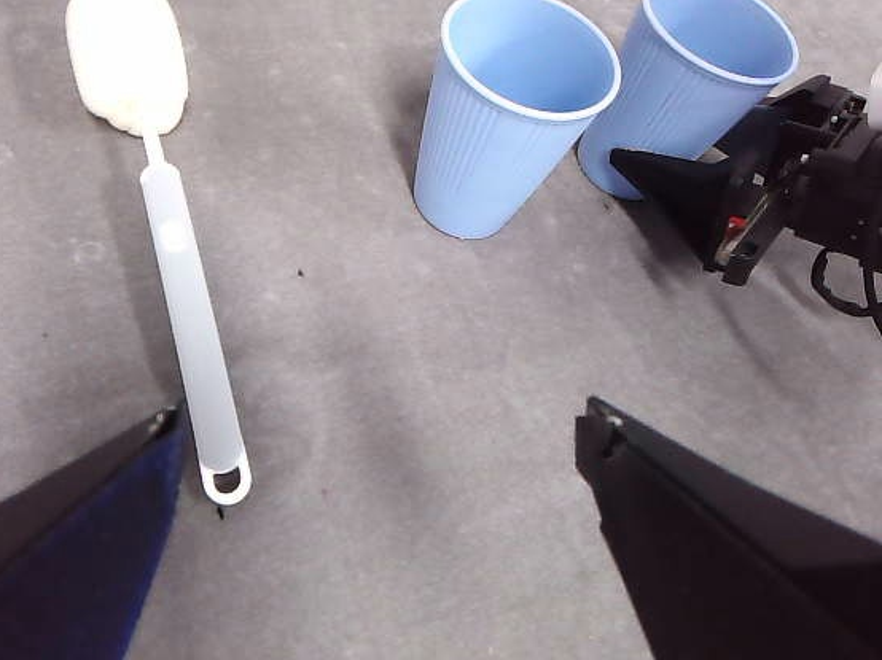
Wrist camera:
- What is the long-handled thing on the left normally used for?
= Scrubbing or washing, likely cups and bottles
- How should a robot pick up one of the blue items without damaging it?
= Grip its sides gently, without squeezing hard
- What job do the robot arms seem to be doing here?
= Possibly handling or cleaning cups
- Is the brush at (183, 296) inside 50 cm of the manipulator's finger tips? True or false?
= True.
